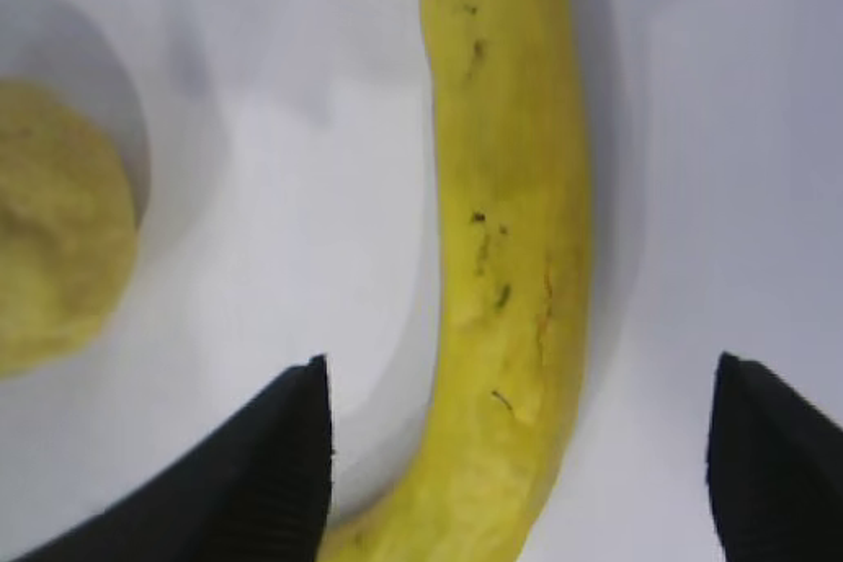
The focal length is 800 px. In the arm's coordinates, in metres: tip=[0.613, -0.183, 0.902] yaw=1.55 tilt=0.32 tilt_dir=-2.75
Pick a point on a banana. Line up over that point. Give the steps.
Banana: pixel (508, 216)
Spot straight below the gripper: (544, 337)
Error right in the picture ≈ -0.008 m
Error up in the picture ≈ 0.026 m
Picture right, in the arm's axes = (cos(yaw), sin(yaw)) = (cos(1.55), sin(1.55)) = (0.021, 1.000)
Picture up, in the arm's axes = (-sin(yaw), cos(yaw)) = (-1.000, 0.021)
Move = error right * picture right + error up * picture up = -0.008 * (0.021, 1.000) + 0.026 * (-1.000, 0.021) = (-0.026, -0.007) m
Target = tip + move = (0.613, -0.183) + (-0.026, -0.007) = (0.587, -0.190) m
Length of the move = sqrt((-0.026)^2 + (-0.007)^2) = 0.027 m
Already lined up (within 0.02 m)? 0.027 >= 0.02, so no
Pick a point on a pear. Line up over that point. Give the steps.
Pear: pixel (57, 223)
Spot straight below the gripper: (544, 337)
Error right in the picture ≈ -0.102 m
Error up in the picture ≈ 0.024 m
Picture right, in the arm's axes = (cos(yaw), sin(yaw)) = (cos(1.55), sin(1.55)) = (0.021, 1.000)
Picture up, in the arm's axes = (-sin(yaw), cos(yaw)) = (-1.000, 0.021)
Move = error right * picture right + error up * picture up = -0.102 * (0.021, 1.000) + 0.024 * (-1.000, 0.021) = (-0.026, -0.101) m
Target = tip + move = (0.613, -0.183) + (-0.026, -0.101) = (0.587, -0.284) m
Length of the move = sqrt((-0.026)^2 + (-0.101)^2) = 0.104 m
Already lined up (within 0.02 m)? 0.104 >= 0.02, so no
